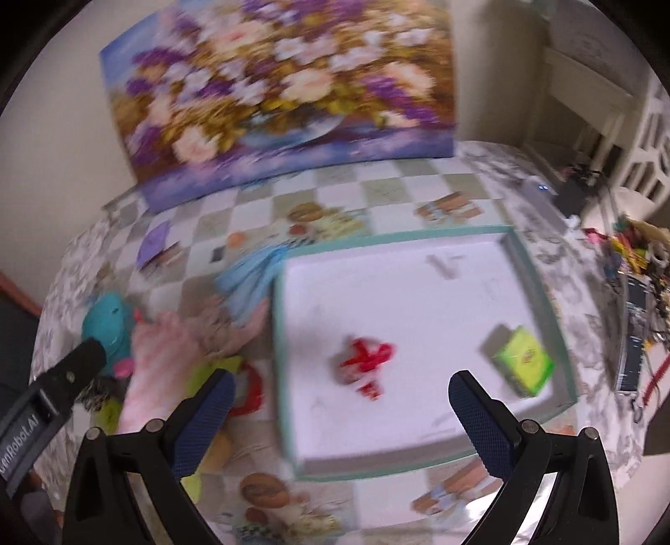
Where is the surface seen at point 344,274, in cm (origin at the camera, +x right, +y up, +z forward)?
(0.5, 2.3, 28.6)

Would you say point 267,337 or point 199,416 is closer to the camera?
point 199,416

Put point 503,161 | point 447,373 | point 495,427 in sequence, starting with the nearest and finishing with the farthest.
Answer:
1. point 495,427
2. point 447,373
3. point 503,161

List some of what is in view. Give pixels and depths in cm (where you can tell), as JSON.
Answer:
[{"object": "red bow", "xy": [369, 361], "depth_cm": 22.1}, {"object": "green tissue pack", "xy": [524, 361], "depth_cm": 19.7}, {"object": "mask", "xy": [251, 277], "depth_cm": 23.4}, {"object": "phone", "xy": [632, 331]}]

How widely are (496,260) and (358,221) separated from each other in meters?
0.185

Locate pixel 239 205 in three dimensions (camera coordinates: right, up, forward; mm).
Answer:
(-157, 142, 366)

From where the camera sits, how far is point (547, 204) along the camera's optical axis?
0.292 metres

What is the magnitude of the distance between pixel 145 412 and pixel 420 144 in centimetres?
51.6

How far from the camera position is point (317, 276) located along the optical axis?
28.8 centimetres

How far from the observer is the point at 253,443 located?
0.212m

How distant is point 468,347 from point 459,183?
259 millimetres

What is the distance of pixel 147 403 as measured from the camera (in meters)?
0.166

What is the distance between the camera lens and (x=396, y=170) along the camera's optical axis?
1.211ft

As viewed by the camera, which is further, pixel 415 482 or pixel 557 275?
pixel 557 275

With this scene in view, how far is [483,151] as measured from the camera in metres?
0.396

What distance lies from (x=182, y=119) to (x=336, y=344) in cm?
41.8

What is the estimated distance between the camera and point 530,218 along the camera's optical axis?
0.310m

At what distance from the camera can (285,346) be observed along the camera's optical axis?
0.820 feet
